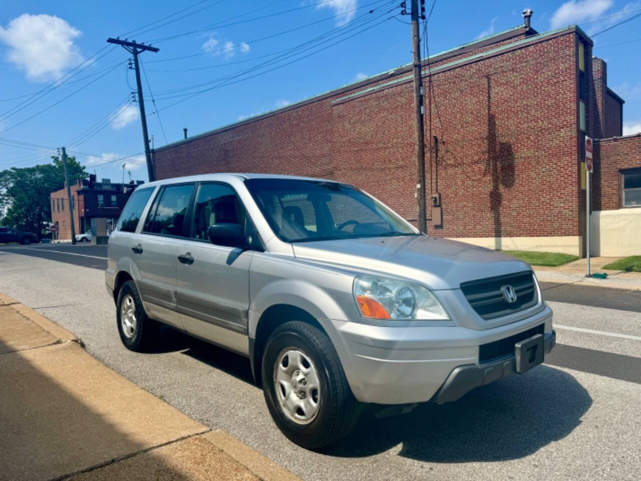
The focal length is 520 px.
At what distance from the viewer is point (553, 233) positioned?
16953 mm

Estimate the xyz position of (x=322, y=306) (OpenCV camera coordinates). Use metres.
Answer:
(0.01, 0.41, 3.19)

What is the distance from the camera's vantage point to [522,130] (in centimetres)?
1764

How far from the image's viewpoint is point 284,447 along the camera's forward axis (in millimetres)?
3379

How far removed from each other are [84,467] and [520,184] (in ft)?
56.6

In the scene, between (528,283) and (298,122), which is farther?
(298,122)

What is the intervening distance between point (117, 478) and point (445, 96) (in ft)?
64.2

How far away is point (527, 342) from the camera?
3.30 meters

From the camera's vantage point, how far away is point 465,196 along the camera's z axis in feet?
64.2

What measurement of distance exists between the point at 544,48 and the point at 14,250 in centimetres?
3057

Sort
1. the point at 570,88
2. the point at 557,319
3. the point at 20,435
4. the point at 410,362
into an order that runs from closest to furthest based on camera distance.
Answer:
1. the point at 410,362
2. the point at 20,435
3. the point at 557,319
4. the point at 570,88

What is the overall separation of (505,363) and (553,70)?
16.3 meters

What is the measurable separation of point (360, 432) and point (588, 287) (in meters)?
8.94

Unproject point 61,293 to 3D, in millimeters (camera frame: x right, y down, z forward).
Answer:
(-5322, 1087, 10609)

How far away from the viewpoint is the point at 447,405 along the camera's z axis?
407cm

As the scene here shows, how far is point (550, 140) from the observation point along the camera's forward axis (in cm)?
1694

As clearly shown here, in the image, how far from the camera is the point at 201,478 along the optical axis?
9.27 ft

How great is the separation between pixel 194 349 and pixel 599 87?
2241 centimetres

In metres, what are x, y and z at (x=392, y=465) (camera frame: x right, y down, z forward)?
(0.44, 1.36, 3.12)

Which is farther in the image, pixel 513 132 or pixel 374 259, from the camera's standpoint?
pixel 513 132

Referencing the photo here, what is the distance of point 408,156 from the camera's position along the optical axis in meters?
21.4

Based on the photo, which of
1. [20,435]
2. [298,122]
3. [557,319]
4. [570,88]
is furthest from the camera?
[298,122]

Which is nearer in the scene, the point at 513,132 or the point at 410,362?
the point at 410,362
